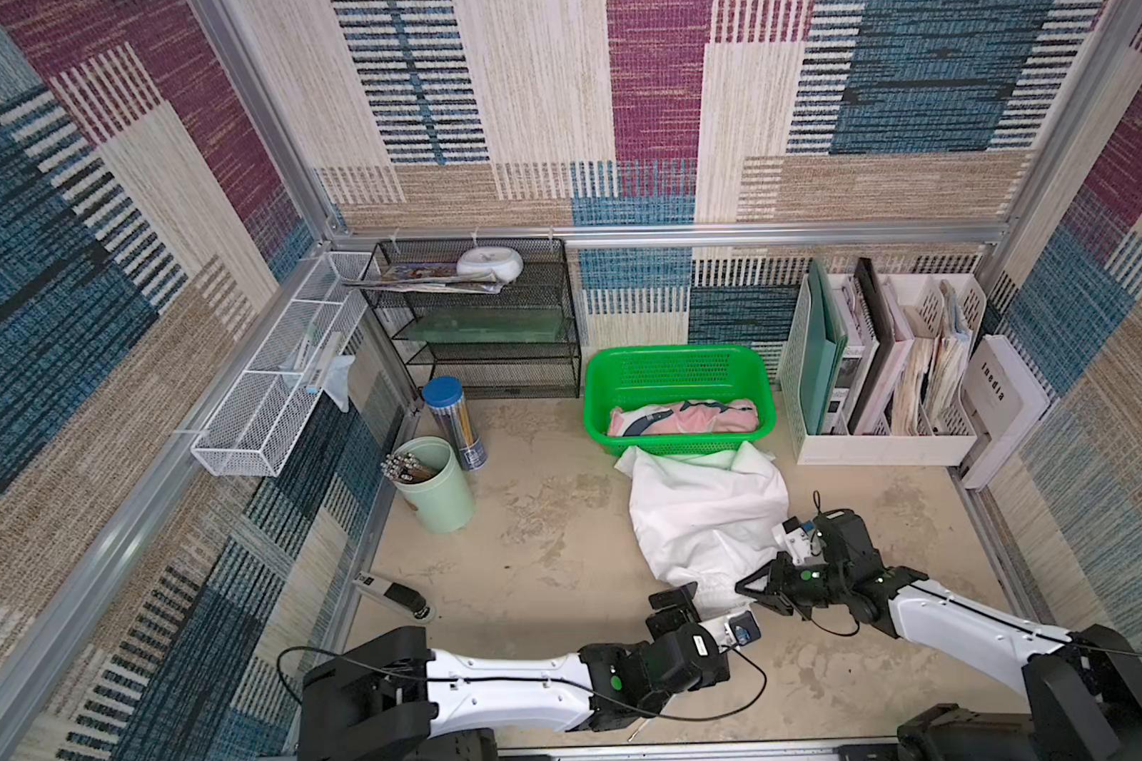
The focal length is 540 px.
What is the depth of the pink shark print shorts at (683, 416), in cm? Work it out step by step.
Opposite edges: (609, 420), (757, 413)
Actual size ≈ 29.6 cm
Size in the image = √((757 - 609)² + (420 - 413)²) = 148 px
Depth = focal length · actual size / size in the image = 540 · 29.6 / 148 = 108.0 cm
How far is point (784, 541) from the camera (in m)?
0.84
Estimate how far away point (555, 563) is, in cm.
96.6
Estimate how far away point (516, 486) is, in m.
1.07
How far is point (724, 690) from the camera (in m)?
0.82
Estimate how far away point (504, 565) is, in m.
0.97
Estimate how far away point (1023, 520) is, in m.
0.97
